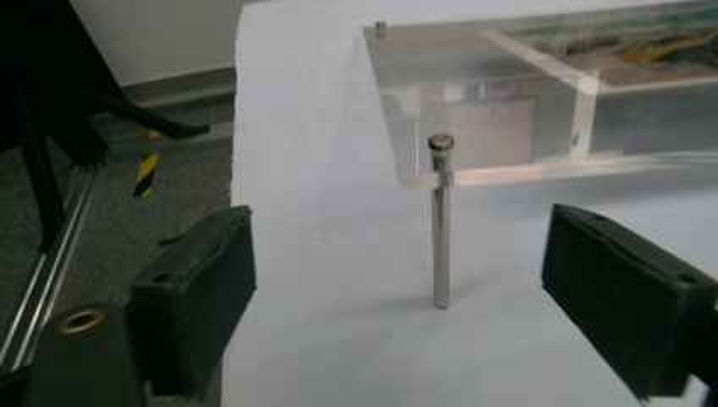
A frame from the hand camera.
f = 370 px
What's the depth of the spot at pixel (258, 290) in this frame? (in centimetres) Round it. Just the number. 16
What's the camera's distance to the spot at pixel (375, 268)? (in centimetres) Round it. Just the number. 16
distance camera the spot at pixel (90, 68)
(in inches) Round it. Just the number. 40
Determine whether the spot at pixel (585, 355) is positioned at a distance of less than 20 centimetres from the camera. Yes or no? yes
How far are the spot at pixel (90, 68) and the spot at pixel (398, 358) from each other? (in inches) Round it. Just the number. 48
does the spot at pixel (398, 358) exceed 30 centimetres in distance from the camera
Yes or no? no
